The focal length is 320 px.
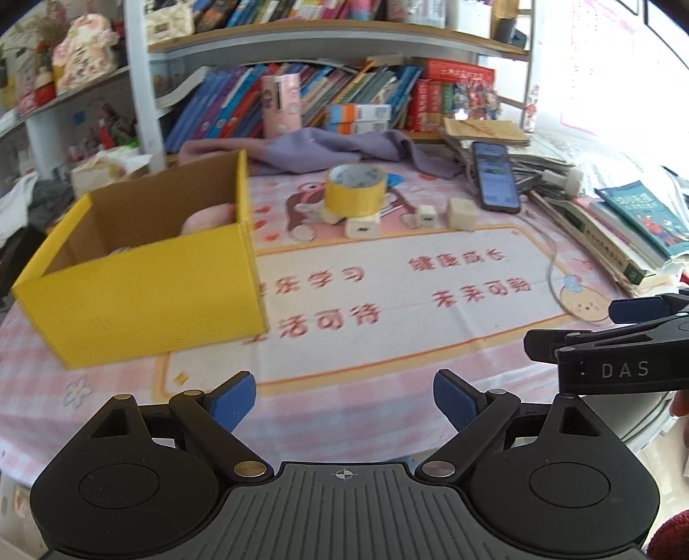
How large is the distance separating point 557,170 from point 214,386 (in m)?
0.71

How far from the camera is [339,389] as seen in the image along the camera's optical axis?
25.3 centimetres

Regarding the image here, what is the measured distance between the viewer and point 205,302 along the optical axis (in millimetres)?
247

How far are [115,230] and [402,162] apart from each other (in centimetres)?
57.4

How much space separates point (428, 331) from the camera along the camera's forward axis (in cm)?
29.8

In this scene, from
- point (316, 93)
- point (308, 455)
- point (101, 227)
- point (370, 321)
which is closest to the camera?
point (308, 455)

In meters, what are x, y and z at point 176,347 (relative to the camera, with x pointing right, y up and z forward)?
(-0.160, -0.047, 0.269)

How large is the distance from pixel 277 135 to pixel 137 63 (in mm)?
372

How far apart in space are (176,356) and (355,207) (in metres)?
0.27

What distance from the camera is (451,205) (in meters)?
0.44

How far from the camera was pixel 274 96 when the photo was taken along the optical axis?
55.9 centimetres

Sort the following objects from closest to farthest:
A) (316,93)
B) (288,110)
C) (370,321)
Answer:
(370,321), (288,110), (316,93)

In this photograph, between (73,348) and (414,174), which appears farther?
(414,174)

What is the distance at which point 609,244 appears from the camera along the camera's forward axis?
1.249 feet

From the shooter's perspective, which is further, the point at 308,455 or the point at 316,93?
the point at 316,93

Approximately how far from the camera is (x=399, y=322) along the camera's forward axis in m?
0.31

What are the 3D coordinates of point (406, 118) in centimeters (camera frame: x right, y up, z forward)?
(15.5, 46.5, 73.3)

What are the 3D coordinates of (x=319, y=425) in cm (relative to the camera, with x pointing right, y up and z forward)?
(-2.1, -9.7, 22.9)

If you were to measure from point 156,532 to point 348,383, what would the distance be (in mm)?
224

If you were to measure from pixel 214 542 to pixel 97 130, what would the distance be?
3.671ft

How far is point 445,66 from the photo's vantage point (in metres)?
0.65

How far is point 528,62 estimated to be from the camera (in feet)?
1.84
